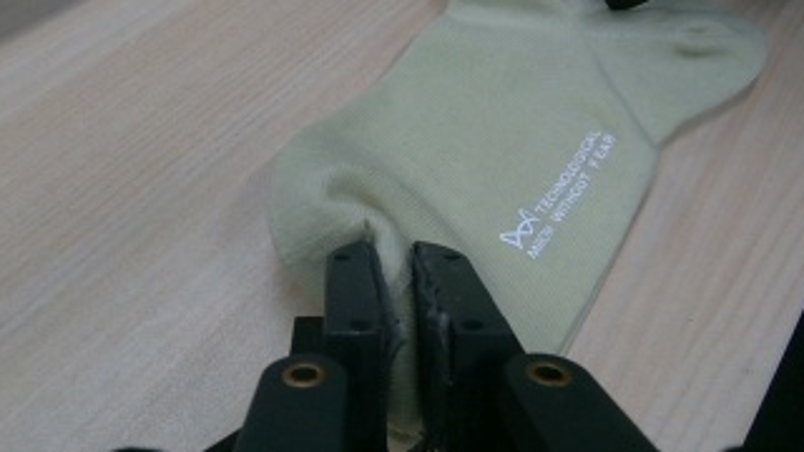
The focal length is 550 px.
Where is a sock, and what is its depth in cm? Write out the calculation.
Pixel: (488, 156)
Edge pixels: (395, 63), (626, 224)
Apparent size = sqrt((626 - 395)**2 + (224 - 63)**2) = 282 px
Physical size ~ 8.1 cm
Distance from the camera = focal length * physical size / apparent size = 550 * 8.1 / 282 = 15.8 cm
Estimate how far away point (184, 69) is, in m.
0.160
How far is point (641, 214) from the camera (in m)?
0.149
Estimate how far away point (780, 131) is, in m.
0.167
